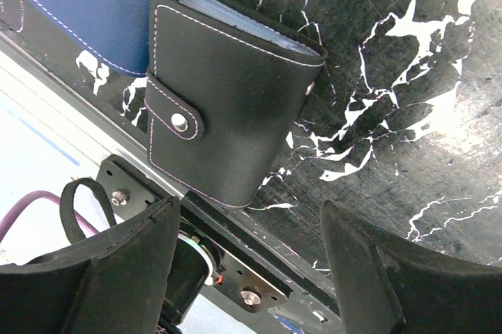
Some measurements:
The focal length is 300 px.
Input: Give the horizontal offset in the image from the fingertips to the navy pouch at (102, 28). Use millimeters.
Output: 70 millimeters left
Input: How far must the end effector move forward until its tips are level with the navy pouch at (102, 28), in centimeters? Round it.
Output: 6 centimeters
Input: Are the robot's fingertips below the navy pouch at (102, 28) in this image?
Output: yes
